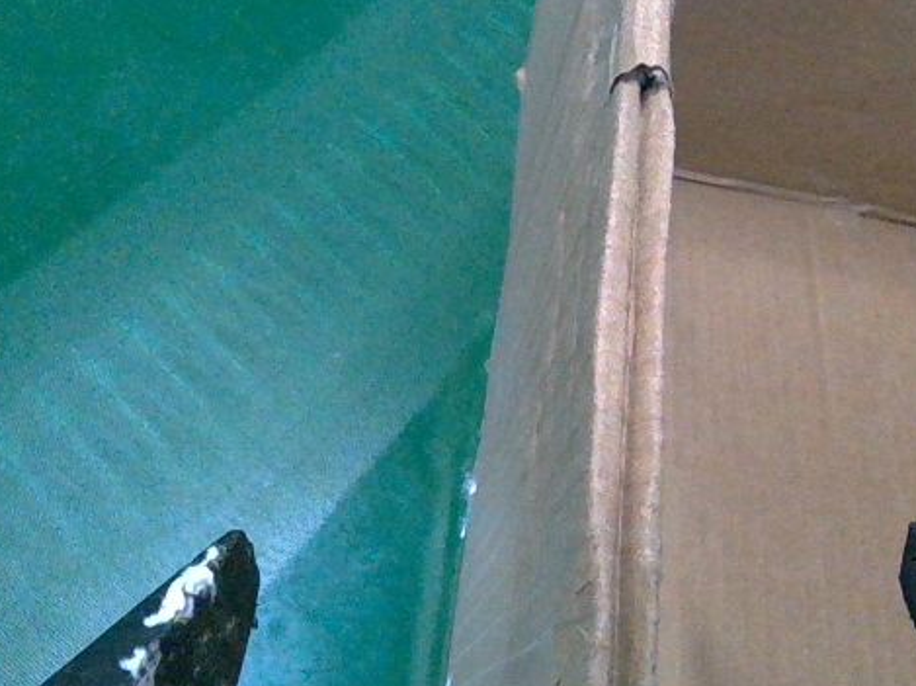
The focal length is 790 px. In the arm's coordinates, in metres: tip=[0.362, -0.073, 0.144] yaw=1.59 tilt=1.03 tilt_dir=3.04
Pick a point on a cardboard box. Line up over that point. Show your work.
Cardboard box: pixel (688, 651)
Where the gripper would land: (591, 555)
Offset right in the picture ≈ 0.082 m
Offset up in the picture ≈ 0.015 m (measured in the arm's xy plane; from this camera angle, the point appears below the landing spot)
Picture right, in the arm's axes = (cos(yaw), sin(yaw)) = (cos(1.59), sin(1.59)) = (-0.019, 1.000)
Picture up, in the arm's axes = (-sin(yaw), cos(yaw)) = (-1.000, -0.019)
Move = offset right × picture right + offset up × picture up = 0.082 × (-0.019, 1.000) + 0.015 × (-1.000, -0.019) = (-0.017, 0.082) m
Target = tip + move = (0.362, -0.073) + (-0.017, 0.082) = (0.345, 0.009) m
Length of the move = √((-0.017)² + 0.082²) = 0.084 m
Lined up before moving (within 0.02 m)? 0.084 ≥ 0.02, so no
